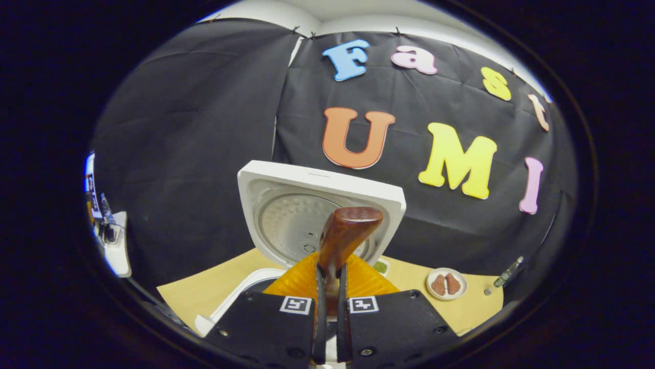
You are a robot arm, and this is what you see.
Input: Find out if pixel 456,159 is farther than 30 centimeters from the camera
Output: yes
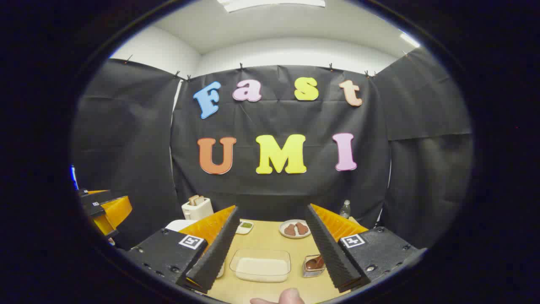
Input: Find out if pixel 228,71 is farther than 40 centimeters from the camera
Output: yes
